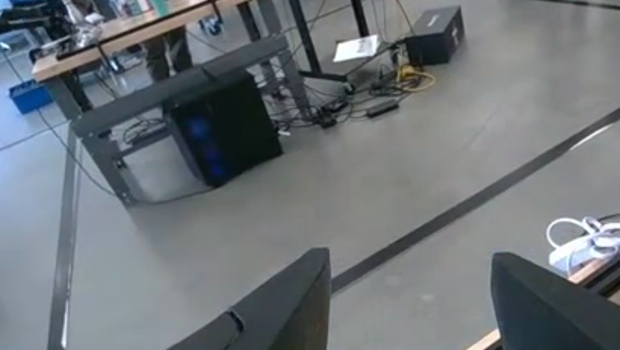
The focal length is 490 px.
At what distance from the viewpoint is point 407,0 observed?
14.911 feet

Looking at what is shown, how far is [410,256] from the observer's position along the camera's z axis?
5.916 ft

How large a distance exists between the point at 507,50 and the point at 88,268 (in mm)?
2684

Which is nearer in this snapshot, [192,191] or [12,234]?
[192,191]

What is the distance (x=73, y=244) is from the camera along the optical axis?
8.861ft

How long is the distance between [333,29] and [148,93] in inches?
73.78

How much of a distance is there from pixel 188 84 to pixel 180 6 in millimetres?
387

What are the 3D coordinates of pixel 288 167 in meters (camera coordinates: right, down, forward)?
(-0.109, -0.040, 2.655)

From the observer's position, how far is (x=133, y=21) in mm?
2551

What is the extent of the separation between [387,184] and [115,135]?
166.4cm

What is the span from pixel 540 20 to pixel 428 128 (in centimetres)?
145.8

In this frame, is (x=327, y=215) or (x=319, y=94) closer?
(x=327, y=215)

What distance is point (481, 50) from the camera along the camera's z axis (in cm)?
313.8

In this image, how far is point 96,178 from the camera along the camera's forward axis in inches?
131.63

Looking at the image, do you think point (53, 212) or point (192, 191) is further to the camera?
point (53, 212)

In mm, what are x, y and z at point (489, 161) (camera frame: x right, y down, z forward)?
(807, -62, 2129)

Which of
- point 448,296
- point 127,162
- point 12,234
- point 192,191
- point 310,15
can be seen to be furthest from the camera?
point 310,15

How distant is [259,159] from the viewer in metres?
2.759

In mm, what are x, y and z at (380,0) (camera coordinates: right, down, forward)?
(583, -1424, 3995)

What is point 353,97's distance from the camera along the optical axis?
10.274 feet

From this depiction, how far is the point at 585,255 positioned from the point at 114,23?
2.674m

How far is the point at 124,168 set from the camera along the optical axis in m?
2.987

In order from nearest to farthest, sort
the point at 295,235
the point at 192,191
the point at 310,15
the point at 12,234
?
the point at 295,235
the point at 192,191
the point at 12,234
the point at 310,15
